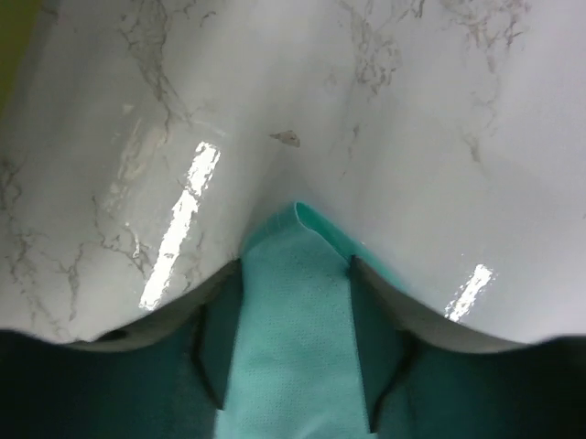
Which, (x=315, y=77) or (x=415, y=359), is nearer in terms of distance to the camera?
(x=415, y=359)

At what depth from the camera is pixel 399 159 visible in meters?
0.144

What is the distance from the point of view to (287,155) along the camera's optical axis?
0.466 ft

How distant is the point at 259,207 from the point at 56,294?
9.8cm

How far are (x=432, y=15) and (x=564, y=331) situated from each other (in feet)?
0.510

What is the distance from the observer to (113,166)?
5.55 inches

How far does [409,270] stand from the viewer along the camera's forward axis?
158 mm

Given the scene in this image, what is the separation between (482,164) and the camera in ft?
0.476

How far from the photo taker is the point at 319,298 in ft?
0.502

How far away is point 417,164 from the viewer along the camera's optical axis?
144 millimetres

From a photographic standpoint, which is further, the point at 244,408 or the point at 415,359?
the point at 244,408

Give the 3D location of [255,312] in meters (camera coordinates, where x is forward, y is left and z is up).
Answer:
(0.155, 0.019, -0.039)

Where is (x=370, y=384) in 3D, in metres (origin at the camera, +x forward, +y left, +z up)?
(0.104, -0.021, -0.048)

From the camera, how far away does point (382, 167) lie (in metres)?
0.144

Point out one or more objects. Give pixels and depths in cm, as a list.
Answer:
- teal t-shirt (293, 347): 16.0 cm

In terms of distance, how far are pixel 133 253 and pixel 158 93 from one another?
0.219 ft

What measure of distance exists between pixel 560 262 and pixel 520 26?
0.101 metres
